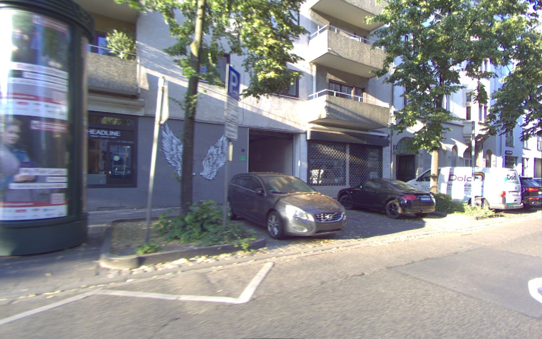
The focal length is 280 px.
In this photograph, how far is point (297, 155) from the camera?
47.1ft

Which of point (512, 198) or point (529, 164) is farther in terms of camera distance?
point (529, 164)

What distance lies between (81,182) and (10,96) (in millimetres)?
1766

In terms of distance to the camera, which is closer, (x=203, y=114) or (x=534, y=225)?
(x=534, y=225)

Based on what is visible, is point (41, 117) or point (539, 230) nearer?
point (41, 117)

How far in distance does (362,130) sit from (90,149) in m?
13.5

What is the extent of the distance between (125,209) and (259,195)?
5914 mm

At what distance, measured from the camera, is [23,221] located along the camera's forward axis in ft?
15.3

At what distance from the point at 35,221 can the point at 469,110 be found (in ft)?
89.7

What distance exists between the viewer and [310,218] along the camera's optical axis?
19.6ft

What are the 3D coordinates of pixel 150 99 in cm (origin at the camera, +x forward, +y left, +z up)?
(1076, 475, 269)

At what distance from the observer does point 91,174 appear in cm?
973

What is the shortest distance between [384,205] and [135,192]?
9.22 metres

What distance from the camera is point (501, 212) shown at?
1137cm

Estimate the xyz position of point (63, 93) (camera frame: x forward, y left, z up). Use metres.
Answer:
(5.10, 3.85, 1.38)

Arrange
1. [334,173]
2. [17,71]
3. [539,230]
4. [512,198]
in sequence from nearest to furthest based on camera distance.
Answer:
[17,71] < [539,230] < [512,198] < [334,173]

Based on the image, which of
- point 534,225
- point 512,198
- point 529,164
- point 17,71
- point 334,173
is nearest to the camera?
point 17,71

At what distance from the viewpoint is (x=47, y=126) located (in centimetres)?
488

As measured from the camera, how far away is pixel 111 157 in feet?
33.3

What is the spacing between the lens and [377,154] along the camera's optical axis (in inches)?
684

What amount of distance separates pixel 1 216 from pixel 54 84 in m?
2.31

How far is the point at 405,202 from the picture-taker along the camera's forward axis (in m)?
9.47

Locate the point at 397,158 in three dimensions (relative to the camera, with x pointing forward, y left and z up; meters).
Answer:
(20.87, -9.33, 0.92)
